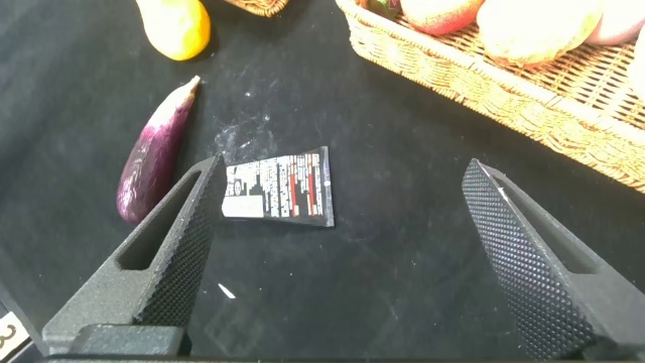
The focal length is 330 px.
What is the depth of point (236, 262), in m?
0.323
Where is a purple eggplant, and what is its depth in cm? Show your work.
Pixel: (146, 176)
Opposite edges: (132, 222), (176, 89)
Apparent size = sqrt((176 - 132)**2 + (222 - 89)**2) = 140 px
Physical size ~ 15.2 cm
Distance from the camera = focal length * physical size / apparent size = 330 * 15.2 / 140 = 35.8 cm
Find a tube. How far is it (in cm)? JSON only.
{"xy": [278, 187], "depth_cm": 29.9}
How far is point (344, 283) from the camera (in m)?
0.288
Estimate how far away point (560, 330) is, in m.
0.077
